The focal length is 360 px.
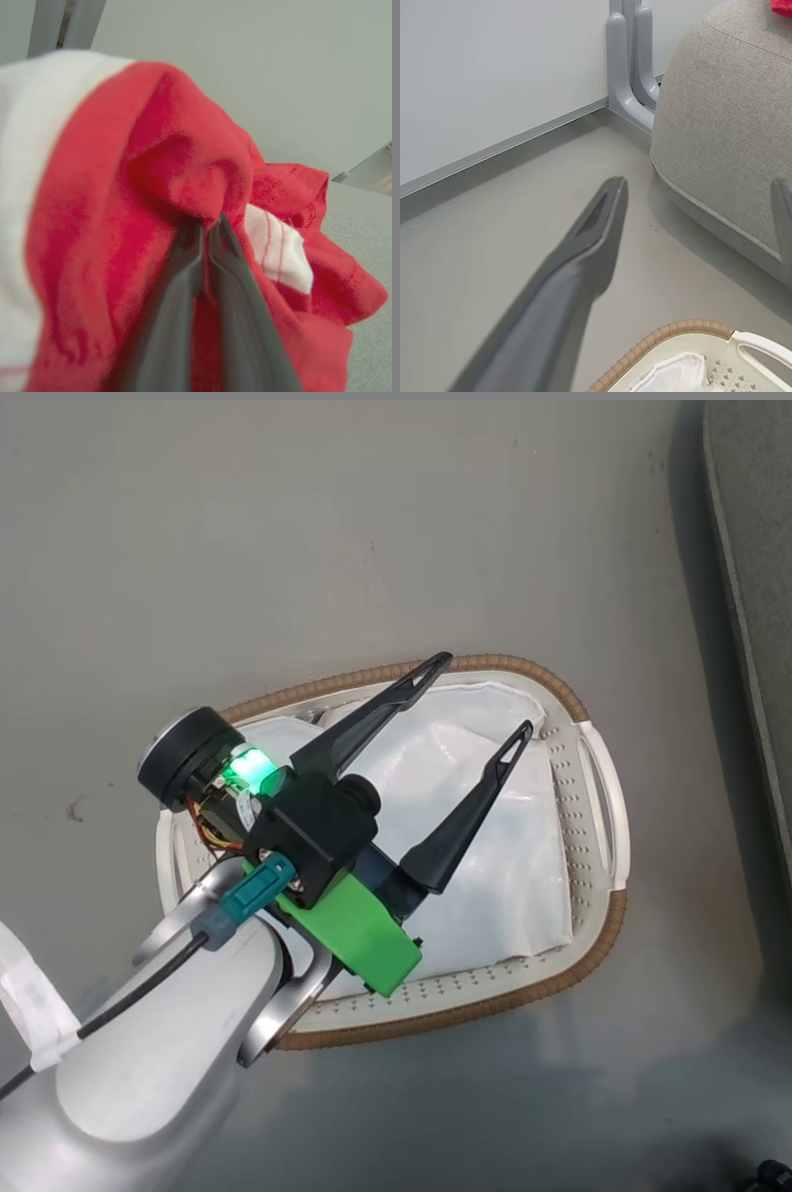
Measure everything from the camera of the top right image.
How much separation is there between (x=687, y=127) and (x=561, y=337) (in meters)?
0.398

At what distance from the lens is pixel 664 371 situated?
33.7cm

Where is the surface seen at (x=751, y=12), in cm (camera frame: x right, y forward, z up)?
(17.4, 37.5, 21.2)

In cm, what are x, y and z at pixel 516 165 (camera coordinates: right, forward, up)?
(-14.5, 73.7, 6.0)

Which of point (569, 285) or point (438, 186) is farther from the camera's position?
point (438, 186)

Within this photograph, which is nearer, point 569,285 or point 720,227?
point 569,285

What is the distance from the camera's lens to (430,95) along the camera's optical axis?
550mm

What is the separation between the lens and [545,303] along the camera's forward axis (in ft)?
0.248

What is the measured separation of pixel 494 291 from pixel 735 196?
0.360 meters

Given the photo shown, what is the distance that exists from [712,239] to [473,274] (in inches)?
14.58

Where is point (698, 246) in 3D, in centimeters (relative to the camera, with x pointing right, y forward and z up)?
(17.0, 57.8, -8.4)

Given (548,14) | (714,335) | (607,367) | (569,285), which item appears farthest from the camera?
(548,14)

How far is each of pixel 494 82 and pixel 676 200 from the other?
1.089 feet

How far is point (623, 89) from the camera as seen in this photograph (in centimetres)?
72.8

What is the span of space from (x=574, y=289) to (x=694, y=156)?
0.390m

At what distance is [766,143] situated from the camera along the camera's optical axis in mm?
351

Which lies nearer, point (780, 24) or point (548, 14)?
point (780, 24)

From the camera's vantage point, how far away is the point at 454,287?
0.555m

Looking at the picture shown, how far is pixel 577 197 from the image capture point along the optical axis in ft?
2.207

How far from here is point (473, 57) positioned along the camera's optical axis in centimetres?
55.3

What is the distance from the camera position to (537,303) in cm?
7.6

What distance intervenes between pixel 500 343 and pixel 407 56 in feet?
1.724

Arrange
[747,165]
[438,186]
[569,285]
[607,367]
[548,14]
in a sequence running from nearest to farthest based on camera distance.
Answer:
[569,285], [747,165], [607,367], [548,14], [438,186]
